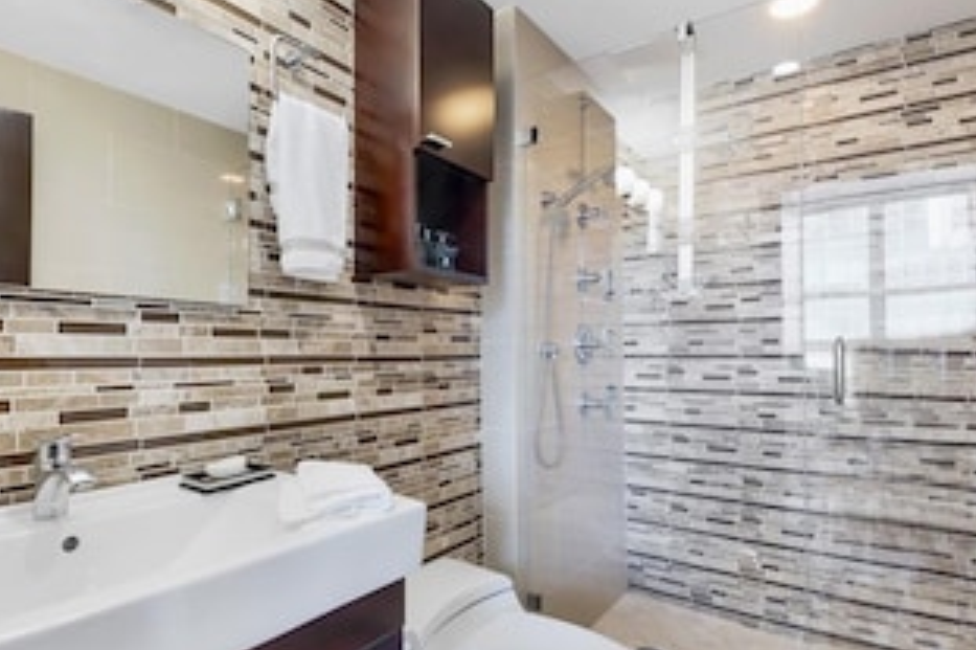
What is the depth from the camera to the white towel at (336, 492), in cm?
98.7
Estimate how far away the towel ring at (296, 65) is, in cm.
145.7
